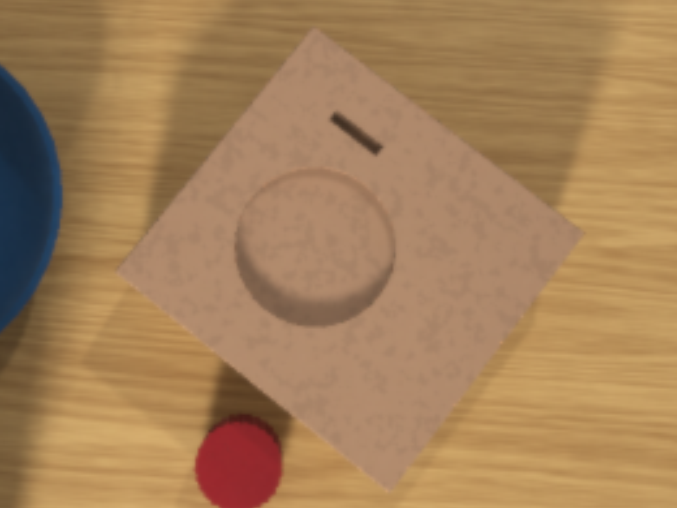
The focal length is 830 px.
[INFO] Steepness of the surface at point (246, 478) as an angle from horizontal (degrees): 0
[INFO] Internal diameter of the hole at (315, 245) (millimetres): 54
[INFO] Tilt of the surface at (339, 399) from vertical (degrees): 90
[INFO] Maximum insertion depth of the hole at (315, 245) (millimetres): 4
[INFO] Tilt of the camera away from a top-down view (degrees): 5
